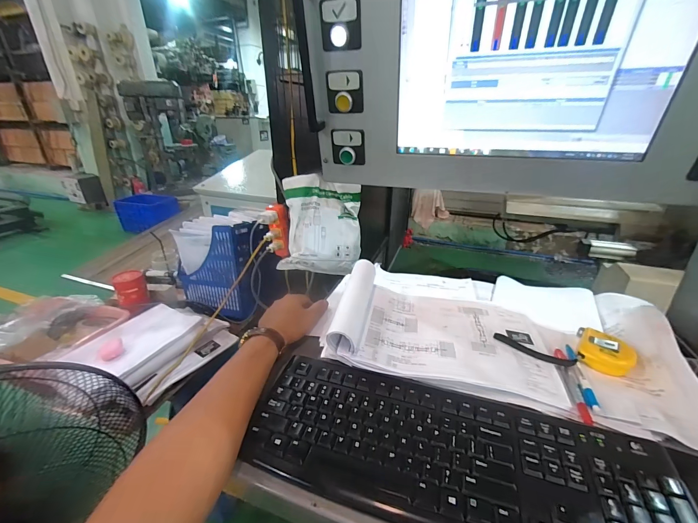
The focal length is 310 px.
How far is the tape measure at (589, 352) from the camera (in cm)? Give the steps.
Edges: (495, 333), (637, 361)
Real size parallel to the image plane ≈ 20.9 cm
Apparent size = sqrt((637 - 495)^2 + (361 - 333)^2) = 145 px
Distance from the camera = focal length * real size / apparent size = 310 * 20.9 / 145 = 44.7 cm
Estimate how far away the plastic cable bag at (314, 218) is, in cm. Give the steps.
Edges: (319, 174), (319, 273)
Real size parallel to the image plane ≈ 25.9 cm
Apparent size = 273 - 174 = 99 px
Distance from the camera = focal length * real size / apparent size = 310 * 25.9 / 99 = 81.1 cm
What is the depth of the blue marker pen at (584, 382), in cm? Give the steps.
Edges: (565, 345), (595, 410)
Real size parallel to the image plane ≈ 9.8 cm
Apparent size = sqrt((595 - 565)^2 + (410 - 345)^2) = 72 px
Distance from the camera = focal length * real size / apparent size = 310 * 9.8 / 72 = 42.2 cm
